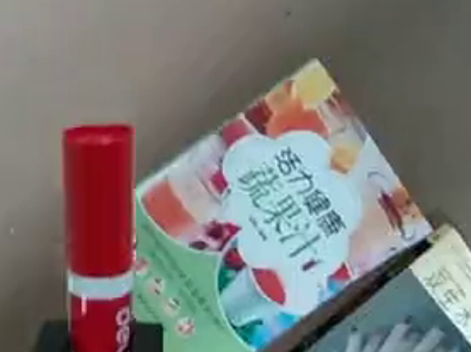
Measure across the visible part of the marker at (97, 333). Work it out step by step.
Physical size ≈ 1.3 cm
Opposite edges: (70, 333), (130, 333)
Size in pixels = 130 - 70 = 60 px
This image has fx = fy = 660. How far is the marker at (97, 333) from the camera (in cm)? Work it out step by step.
Distance from the camera = focal length * physical size / size in pixels = 660 * 1.3 / 60 = 14.3 cm
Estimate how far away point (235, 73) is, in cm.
52.5
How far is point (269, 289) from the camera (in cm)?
54.2
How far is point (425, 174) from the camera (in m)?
0.55
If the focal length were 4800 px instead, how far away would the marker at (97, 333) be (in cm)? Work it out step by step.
Distance from the camera = focal length * physical size / size in pixels = 4800 * 1.3 / 60 = 104.0 cm
